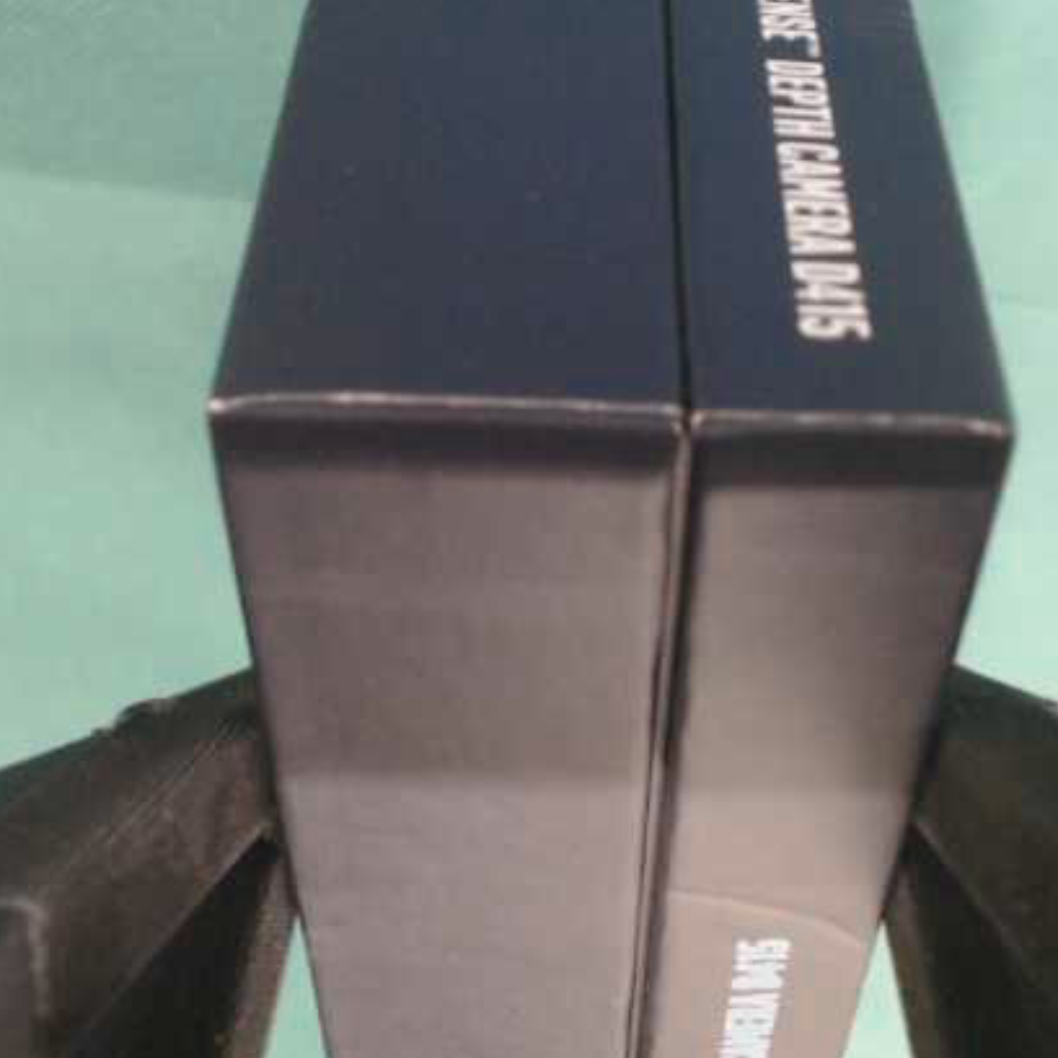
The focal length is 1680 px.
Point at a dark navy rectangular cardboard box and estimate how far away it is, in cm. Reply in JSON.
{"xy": [596, 588], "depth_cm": 10.3}
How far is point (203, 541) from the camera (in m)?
0.27
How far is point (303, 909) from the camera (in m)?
0.13
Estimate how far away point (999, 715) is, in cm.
12.6
